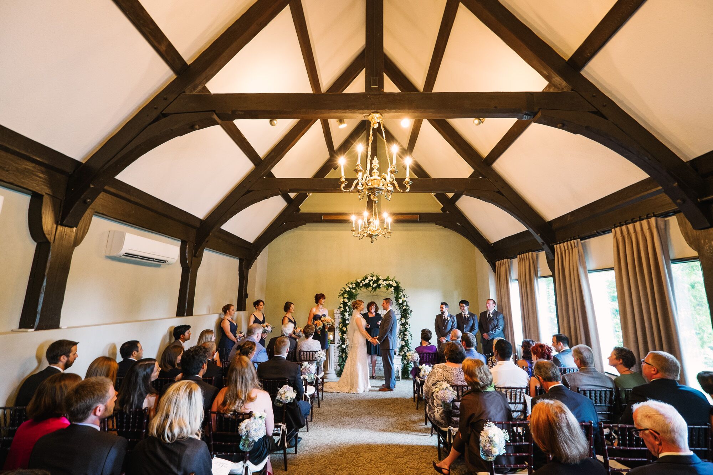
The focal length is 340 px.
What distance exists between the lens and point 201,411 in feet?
6.12

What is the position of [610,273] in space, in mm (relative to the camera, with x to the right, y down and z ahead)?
(3778, 531, 5000)

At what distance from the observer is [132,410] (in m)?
2.53

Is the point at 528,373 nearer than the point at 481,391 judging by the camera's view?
No

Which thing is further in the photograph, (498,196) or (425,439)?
(498,196)

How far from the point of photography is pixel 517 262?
7.54 m

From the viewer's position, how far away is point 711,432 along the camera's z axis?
2260mm

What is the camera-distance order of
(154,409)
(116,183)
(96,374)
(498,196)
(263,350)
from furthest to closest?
(498,196), (263,350), (116,183), (96,374), (154,409)

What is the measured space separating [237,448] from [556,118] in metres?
4.11

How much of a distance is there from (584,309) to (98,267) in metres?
6.75

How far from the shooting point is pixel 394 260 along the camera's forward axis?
9367mm

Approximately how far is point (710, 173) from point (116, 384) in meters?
5.93

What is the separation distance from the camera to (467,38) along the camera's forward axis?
418 centimetres

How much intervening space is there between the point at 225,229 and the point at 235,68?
13.2 feet

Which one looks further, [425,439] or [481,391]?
[425,439]

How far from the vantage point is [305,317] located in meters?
9.27

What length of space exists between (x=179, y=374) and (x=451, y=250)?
755 centimetres

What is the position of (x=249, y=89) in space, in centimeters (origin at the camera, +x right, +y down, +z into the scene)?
(-141, -195, 442)

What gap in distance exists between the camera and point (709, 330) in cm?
354

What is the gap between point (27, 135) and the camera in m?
2.93

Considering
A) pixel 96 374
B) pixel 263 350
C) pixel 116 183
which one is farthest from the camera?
pixel 263 350

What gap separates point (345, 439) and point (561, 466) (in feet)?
9.99

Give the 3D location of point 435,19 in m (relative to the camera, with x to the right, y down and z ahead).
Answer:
(1.05, -2.92, 4.49)
